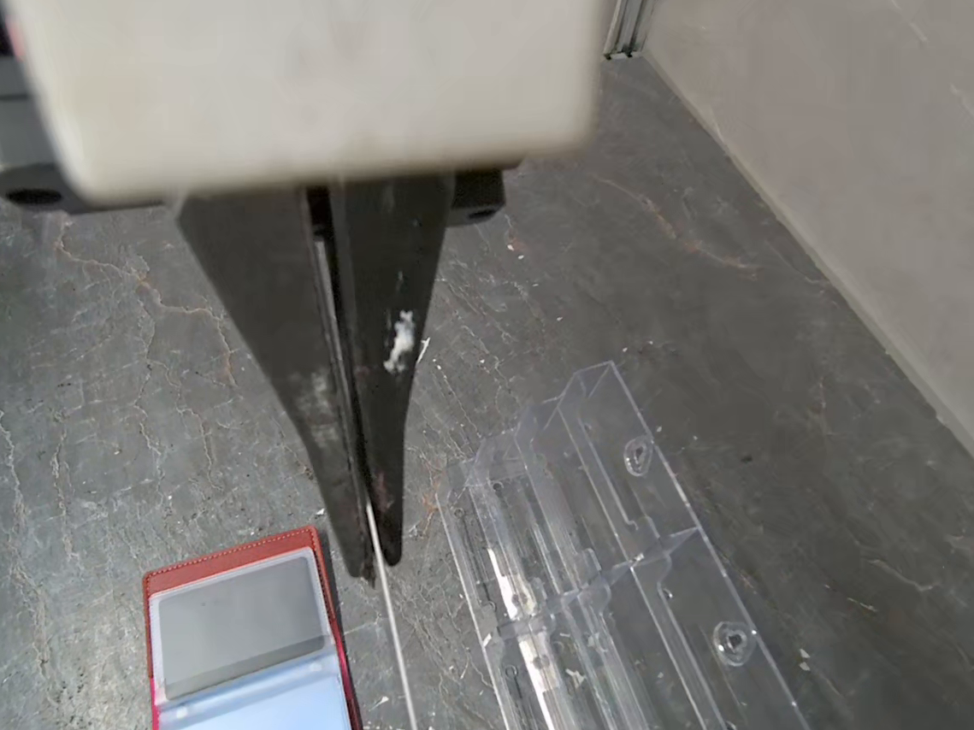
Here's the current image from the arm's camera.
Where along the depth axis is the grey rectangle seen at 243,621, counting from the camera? Its depth is about 13 in.
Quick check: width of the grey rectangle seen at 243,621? Looks like 2 in.
